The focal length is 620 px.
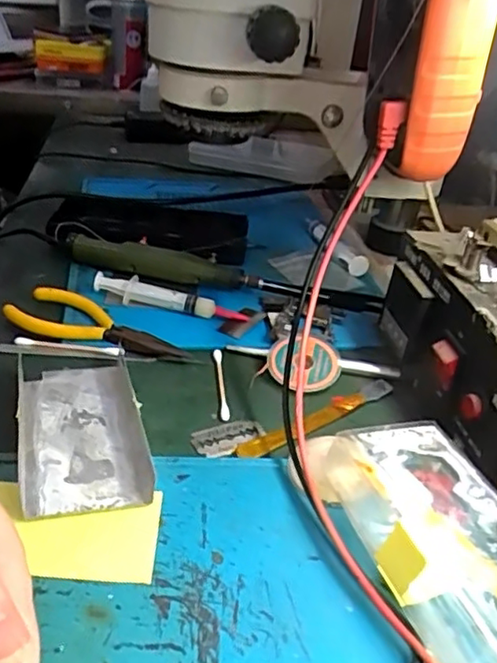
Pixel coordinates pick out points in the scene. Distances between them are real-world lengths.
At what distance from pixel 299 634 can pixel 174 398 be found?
164 millimetres

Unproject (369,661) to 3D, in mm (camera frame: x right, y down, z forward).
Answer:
(46, 126, 235)

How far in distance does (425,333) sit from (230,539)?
0.17 m

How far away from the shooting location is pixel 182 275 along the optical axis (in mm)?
491

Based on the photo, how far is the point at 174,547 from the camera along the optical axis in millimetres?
272

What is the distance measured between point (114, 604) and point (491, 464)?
0.615 feet

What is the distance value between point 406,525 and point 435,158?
0.637 ft

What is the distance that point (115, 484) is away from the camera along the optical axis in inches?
11.66

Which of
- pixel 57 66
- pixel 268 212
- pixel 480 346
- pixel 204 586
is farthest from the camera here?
pixel 57 66

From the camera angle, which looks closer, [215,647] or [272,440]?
[215,647]

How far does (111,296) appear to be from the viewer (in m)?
0.46

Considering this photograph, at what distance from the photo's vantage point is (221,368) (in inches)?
15.94

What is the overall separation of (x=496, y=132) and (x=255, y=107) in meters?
0.43

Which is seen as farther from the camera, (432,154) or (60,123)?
(60,123)

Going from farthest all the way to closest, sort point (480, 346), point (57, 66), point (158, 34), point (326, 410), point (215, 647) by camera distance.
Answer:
point (57, 66) > point (158, 34) > point (326, 410) > point (480, 346) > point (215, 647)

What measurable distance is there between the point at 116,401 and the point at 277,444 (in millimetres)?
96

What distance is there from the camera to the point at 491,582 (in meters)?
0.23

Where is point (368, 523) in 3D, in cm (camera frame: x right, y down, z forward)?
(5.6, 9.0, 29.1)

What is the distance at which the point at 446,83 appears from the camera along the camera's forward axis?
0.32 meters

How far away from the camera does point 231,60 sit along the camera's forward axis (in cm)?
42.2

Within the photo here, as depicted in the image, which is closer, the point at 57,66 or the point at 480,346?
the point at 480,346

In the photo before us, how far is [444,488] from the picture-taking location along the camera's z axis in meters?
0.27

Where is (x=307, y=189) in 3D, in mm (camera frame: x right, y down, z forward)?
(67, -161, 717)
